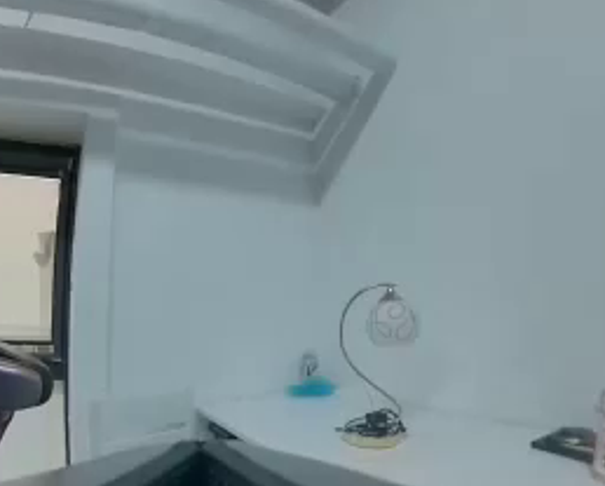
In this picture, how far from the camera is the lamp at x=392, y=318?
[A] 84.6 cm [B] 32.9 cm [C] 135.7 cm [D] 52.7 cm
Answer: A
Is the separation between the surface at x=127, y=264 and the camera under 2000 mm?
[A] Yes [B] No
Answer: A
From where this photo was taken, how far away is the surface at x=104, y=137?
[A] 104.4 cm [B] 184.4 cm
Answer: A
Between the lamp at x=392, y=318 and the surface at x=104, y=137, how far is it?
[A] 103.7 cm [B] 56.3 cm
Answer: A
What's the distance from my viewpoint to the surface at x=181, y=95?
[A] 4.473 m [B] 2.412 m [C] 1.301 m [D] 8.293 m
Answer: C
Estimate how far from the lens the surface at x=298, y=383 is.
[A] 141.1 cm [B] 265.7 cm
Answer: A
